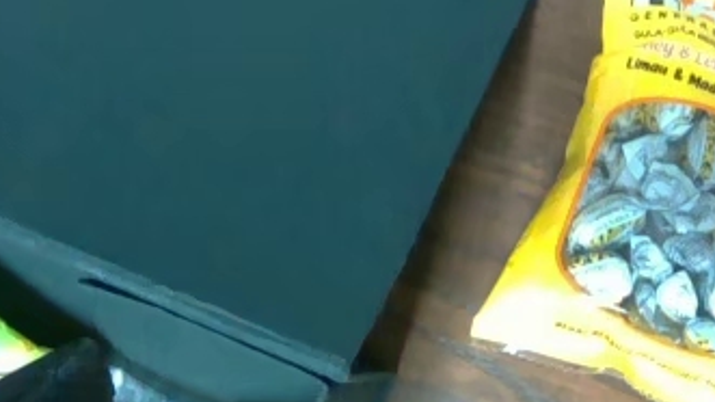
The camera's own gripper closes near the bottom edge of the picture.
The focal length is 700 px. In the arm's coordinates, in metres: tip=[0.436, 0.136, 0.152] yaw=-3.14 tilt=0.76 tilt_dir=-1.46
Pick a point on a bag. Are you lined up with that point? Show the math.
Bag: pixel (668, 282)
Where the gripper would land, going straight down: (488, 382)
Gap right in the picture ≈ 0.059 m
Gap up in the picture ≈ 0.032 m
Picture right, in the arm's axes = (cos(yaw), sin(yaw)) = (cos(-3.14), sin(-3.14)) = (-1.000, -0.002)
Picture up, in the arm's axes = (-sin(yaw), cos(yaw)) = (0.002, -1.000)
Move = gap right × picture right + gap up × picture up = 0.059 × (-1.000, -0.002) + 0.032 × (0.002, -1.000) = (-0.059, -0.032) m
New position = tip + move = (0.436, 0.136) + (-0.059, -0.032) = (0.377, 0.104) m
Length of the move = √((-0.059)² + (-0.032)²) = 0.067 m
Lined up (within 0.02 m)? 0.067 ≥ 0.02, so no
